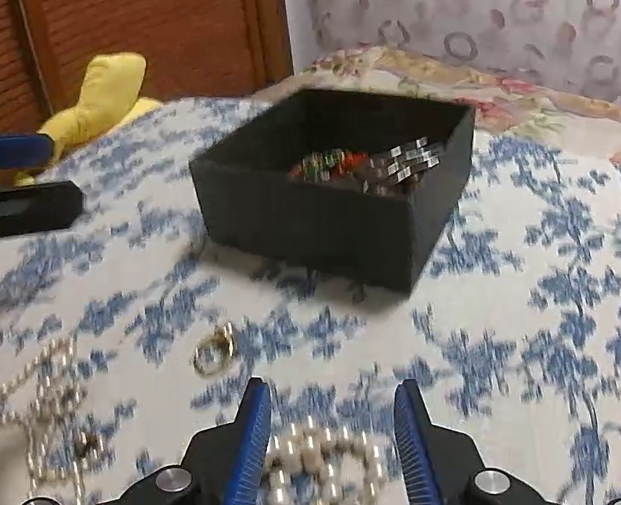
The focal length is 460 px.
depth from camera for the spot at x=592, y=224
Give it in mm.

Close to 251 millimeters.

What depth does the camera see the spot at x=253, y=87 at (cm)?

About 140.4 centimeters.

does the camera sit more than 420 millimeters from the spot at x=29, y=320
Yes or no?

No

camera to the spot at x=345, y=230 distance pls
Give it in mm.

About 217 millimeters from the camera.

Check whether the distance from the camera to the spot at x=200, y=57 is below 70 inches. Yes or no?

Yes

